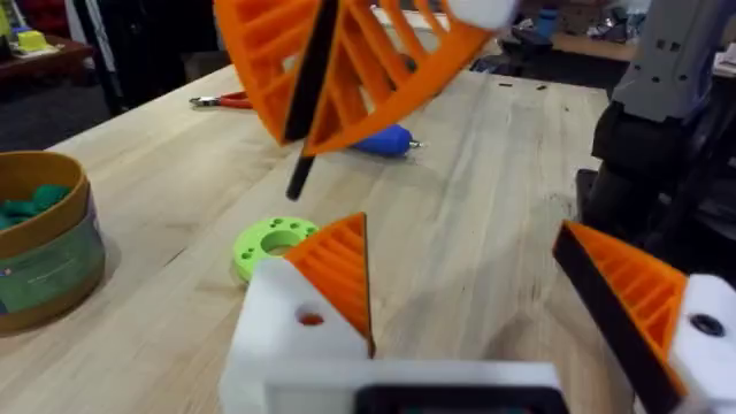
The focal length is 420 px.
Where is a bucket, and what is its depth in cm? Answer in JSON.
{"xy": [41, 248], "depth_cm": 30.8}
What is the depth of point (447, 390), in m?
0.09
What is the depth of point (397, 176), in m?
0.55
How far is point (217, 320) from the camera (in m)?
0.35
